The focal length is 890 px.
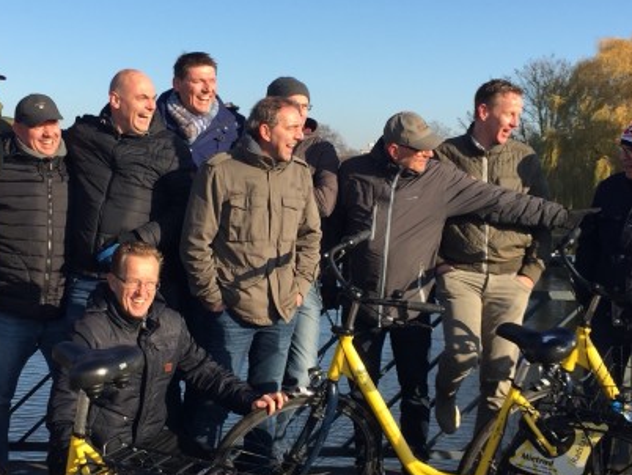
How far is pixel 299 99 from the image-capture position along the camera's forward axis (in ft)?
15.2

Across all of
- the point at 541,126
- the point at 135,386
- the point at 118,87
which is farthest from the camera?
the point at 541,126

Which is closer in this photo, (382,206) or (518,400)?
(518,400)

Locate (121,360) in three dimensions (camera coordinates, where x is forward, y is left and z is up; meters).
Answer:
(2.67, 0.58, -0.37)

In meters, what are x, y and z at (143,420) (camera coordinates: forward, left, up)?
(3.37, 0.65, -0.69)

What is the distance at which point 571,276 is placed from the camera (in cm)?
406

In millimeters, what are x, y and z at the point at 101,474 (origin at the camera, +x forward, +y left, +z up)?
(2735, 661, -728)

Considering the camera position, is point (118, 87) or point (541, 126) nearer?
point (118, 87)

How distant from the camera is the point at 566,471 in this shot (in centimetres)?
341

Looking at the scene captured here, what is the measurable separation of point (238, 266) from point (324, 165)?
0.77 meters

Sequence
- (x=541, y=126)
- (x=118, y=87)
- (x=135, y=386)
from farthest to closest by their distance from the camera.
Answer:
(x=541, y=126) > (x=118, y=87) > (x=135, y=386)

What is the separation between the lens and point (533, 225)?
426 centimetres

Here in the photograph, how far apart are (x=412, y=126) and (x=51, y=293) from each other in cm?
177

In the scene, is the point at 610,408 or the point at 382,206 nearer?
the point at 610,408

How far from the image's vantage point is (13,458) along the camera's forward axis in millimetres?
5411

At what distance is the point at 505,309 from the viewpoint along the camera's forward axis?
4.30m

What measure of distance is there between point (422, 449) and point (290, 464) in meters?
0.74

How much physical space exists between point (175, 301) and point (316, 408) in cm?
83

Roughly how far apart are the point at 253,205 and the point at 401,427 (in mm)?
1400

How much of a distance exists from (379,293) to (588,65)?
41596 mm

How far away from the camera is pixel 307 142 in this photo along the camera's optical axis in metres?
4.50

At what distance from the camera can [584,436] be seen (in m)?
3.39

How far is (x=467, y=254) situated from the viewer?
4.34m
